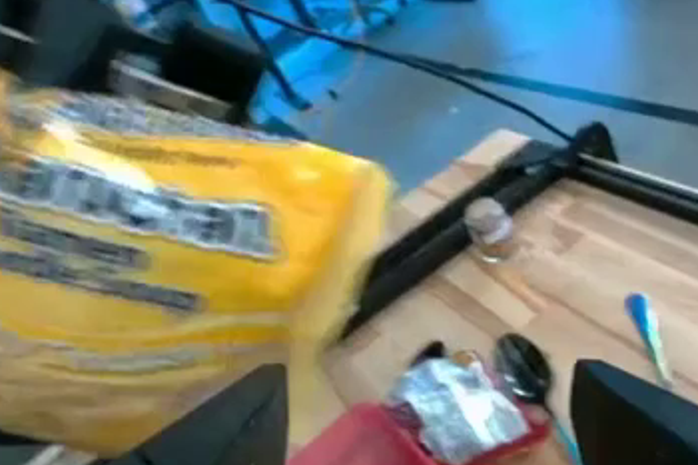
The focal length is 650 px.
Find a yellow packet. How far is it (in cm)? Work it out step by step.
Position in the image: (130, 260)
Endpoints: (70, 444), (152, 109)
Size in the image = sqrt((152 - 70)^2 + (444 - 109)^2) = 345 px
True size ≈ 10.1 cm
Depth = focal length * true size / size in the image = 650 * 10.1 / 345 = 19.0 cm
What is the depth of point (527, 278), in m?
0.639
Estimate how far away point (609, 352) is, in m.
0.524
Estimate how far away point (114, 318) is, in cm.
18.0
